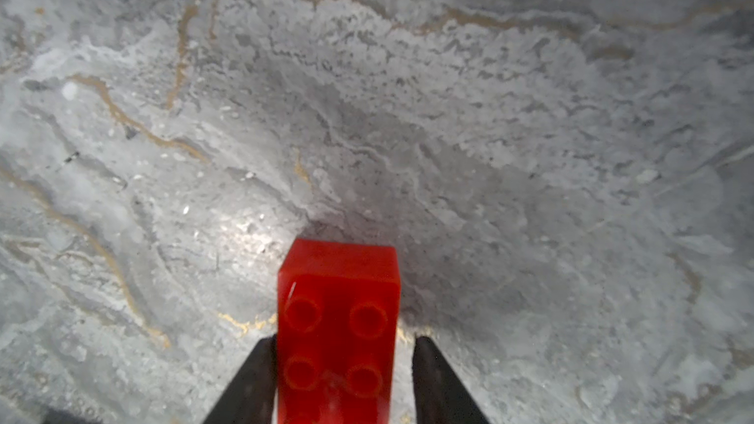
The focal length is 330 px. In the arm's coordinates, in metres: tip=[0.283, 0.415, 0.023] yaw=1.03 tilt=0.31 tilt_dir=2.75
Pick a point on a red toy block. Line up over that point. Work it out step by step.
Red toy block: at (337, 281)
Spot straight below the gripper: (350, 358)
Offset right in the picture ~ -0.003 m
Offset up in the picture ~ 0.026 m
Picture right, in the arm's axes = (cos(yaw), sin(yaw)) = (cos(1.03), sin(1.03)) = (0.515, 0.857)
Picture up, in the arm's axes = (-sin(yaw), cos(yaw)) = (-0.857, 0.515)
Move = offset right * picture right + offset up * picture up = -0.003 * (0.515, 0.857) + 0.026 * (-0.857, 0.515) = (-0.024, 0.011) m
Goal = tip + move = (0.283, 0.415) + (-0.024, 0.011) = (0.259, 0.426) m
Distance to move = sqrt((-0.024)**2 + 0.011**2) = 0.026 m
Lined up to begin with (within 0.02 m)? 0.026 >= 0.02, so no
